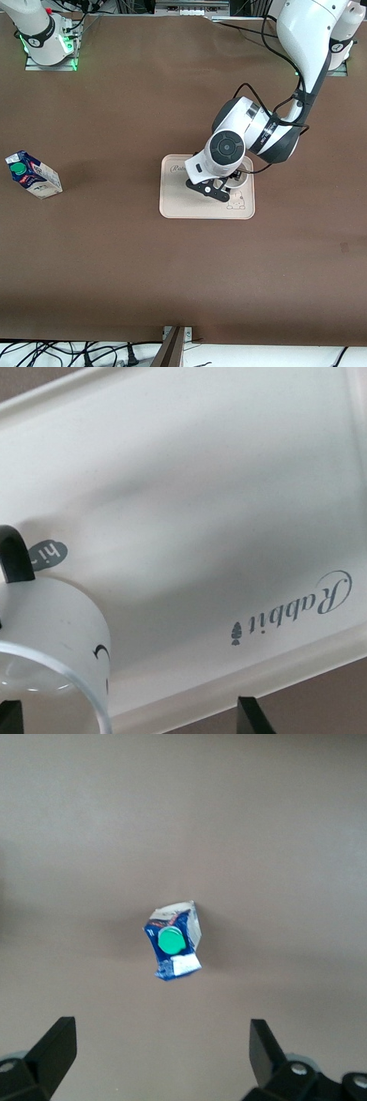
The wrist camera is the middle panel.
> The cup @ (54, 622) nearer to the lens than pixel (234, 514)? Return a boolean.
True
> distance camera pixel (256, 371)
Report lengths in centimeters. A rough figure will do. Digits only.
20
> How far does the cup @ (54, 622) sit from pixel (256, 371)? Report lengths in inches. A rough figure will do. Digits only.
6
